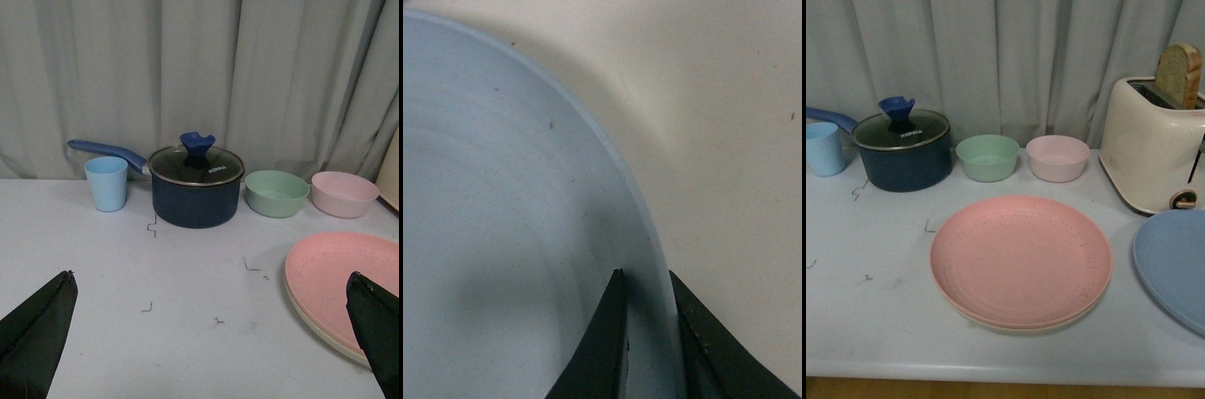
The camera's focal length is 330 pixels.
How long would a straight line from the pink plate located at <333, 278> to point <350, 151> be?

Around 32.3 cm

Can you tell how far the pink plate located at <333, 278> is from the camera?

Around 47.0 cm

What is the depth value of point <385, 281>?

Around 47.2 cm

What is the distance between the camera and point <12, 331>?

Around 7.0 cm

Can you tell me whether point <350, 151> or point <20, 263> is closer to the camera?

Point <20, 263>

